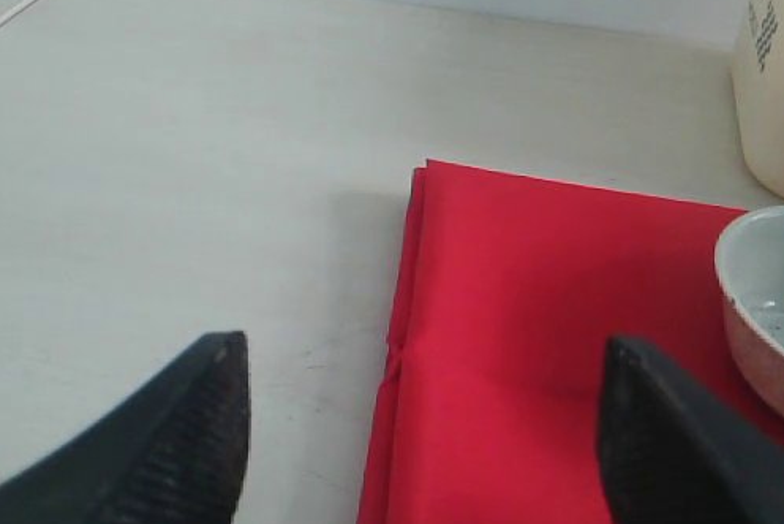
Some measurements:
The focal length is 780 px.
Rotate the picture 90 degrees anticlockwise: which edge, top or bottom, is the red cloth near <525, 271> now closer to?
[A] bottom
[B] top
B
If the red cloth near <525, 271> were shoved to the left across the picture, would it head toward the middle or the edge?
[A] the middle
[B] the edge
A
